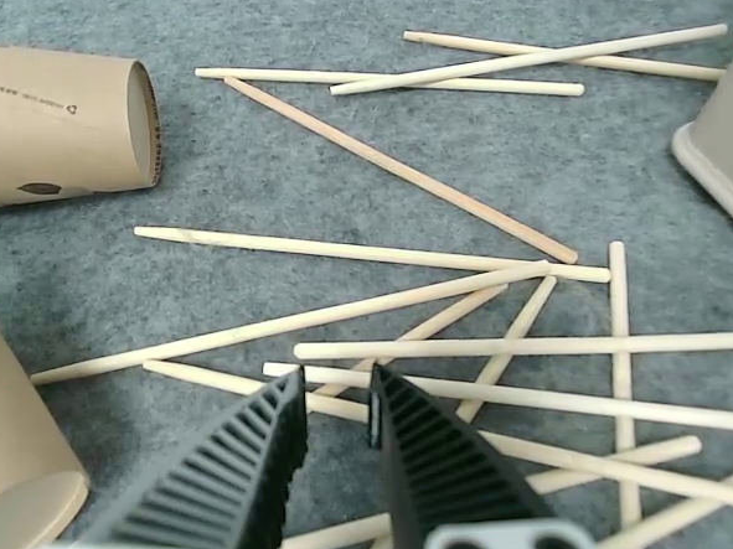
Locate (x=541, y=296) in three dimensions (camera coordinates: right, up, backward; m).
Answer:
(0.062, -0.008, -0.204)

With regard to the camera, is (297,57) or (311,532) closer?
(311,532)

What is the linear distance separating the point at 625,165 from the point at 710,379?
93 mm

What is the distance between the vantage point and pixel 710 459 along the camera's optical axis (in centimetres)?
17.7

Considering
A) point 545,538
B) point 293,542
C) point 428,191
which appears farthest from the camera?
point 428,191

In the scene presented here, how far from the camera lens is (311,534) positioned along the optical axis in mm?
168

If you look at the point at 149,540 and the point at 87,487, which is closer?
the point at 149,540

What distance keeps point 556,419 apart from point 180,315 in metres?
0.136

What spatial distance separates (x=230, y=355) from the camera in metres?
0.201

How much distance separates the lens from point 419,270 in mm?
214

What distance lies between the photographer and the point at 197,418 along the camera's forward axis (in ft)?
0.628

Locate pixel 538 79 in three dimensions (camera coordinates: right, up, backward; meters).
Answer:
(0.078, 0.089, -0.261)

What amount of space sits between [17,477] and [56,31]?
23.5cm

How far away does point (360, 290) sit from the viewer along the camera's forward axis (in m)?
0.212

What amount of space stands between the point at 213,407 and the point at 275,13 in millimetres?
200

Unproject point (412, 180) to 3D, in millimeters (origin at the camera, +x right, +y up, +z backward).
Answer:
(19, 39, -234)

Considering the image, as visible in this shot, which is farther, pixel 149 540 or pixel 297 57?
pixel 297 57

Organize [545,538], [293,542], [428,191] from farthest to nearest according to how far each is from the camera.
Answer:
[428,191]
[293,542]
[545,538]

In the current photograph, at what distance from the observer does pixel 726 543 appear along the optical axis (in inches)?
6.51

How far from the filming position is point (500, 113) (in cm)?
25.2

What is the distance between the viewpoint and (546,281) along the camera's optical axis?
20.7cm

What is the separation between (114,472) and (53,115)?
0.418ft

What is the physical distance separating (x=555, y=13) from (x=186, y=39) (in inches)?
7.15
